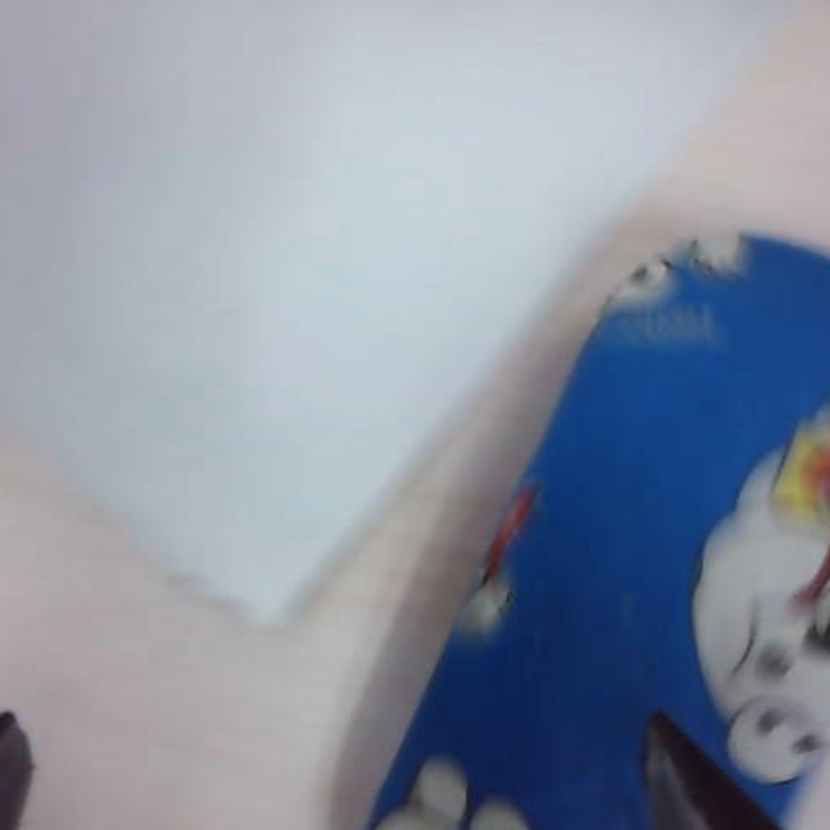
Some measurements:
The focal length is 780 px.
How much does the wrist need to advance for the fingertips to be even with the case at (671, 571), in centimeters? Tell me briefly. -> Approx. 3.8 cm.
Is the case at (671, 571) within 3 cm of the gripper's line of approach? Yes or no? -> No
